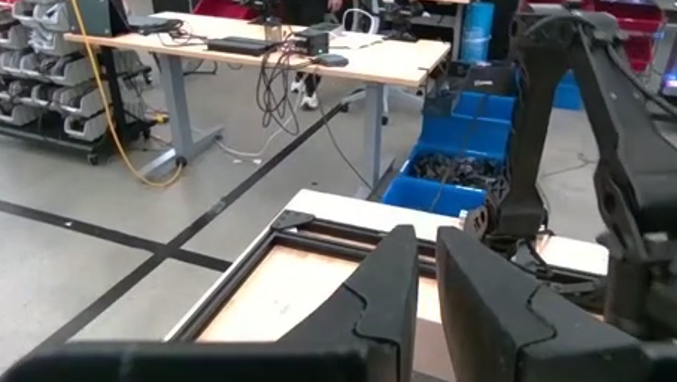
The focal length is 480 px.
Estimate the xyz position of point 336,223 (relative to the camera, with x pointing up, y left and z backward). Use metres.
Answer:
(-0.056, 0.002, -0.867)

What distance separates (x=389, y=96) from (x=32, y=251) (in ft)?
8.539

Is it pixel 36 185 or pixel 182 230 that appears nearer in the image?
pixel 182 230

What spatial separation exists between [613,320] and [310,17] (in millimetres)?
2789

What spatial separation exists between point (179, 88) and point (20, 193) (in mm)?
1008

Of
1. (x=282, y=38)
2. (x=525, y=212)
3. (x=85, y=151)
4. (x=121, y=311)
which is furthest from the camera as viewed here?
(x=85, y=151)

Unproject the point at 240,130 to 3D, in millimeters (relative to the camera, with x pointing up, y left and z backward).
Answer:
(439, 696, -3549)

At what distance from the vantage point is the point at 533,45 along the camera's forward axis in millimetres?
527

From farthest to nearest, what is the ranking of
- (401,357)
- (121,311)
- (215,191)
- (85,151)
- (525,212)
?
(85,151)
(215,191)
(121,311)
(525,212)
(401,357)

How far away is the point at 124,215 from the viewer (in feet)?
8.485

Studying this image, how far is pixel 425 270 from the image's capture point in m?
0.764

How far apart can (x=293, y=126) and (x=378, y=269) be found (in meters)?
3.534

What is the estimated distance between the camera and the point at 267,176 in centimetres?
295.1

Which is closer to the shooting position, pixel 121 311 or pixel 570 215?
pixel 121 311

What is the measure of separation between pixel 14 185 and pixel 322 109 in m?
1.987

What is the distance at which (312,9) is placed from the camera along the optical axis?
2.887m

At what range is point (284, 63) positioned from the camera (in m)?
2.147

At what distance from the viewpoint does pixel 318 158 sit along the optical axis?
3.147 meters

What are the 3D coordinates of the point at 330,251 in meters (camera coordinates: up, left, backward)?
(-0.100, 0.012, -0.813)

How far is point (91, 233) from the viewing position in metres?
2.453

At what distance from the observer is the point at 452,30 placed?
415.2 cm

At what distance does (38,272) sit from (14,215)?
56.4cm

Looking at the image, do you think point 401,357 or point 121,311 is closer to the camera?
point 401,357
